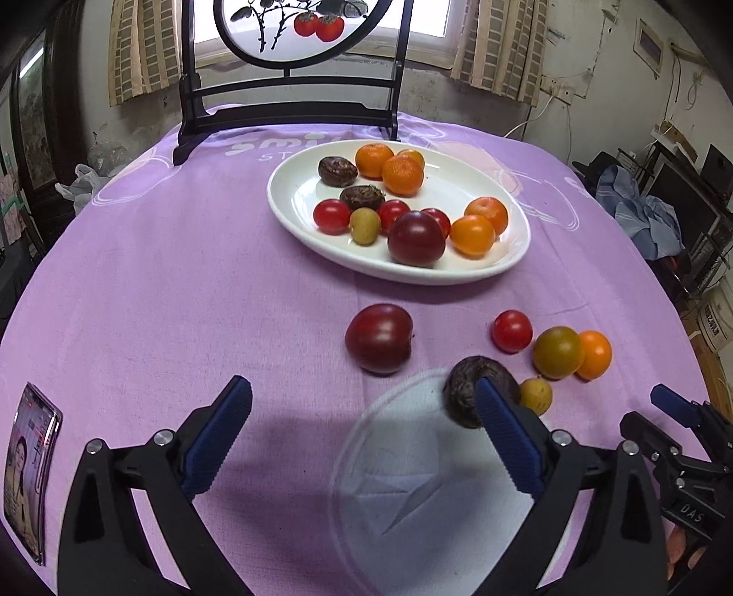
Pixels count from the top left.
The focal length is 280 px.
- With fingers that open to 1.5 centimeters, is the dark red plum too wide for the gripper to close around it? True or false?
= true
- quick one: does the orange at pixel (596, 354) move right or left to get to the brown wrinkled fruit at pixel (465, 390)?
= left
- Horizontal direction for moving the orange at pixel (596, 354) to the dark wooden screen? (left/right)
= left
- does moving the dark wooden screen to the dark red plum mean bringing it closer to the camera or farther from the camera?
= closer
- How do I get the orange at pixel (596, 354) to the location of the small yellow-green fruit at pixel (537, 395)? Answer in camera directions: left/right, up/down, forward/back. Measure in centimetres. Use signs: + is right and up and forward.
= -6.8, -1.8, -1.4
- If the robot picked up the small red tomato at pixel (512, 330), would it need to carry it left or right to reach the white oval plate at pixel (293, 202)?
= left
- To head to the dark red plum, should the dark wooden screen move down or up in the image?
= down
- Moving the orange at pixel (596, 354) toward the dark red plum: is that a move to the left or to the right in this view?
= left
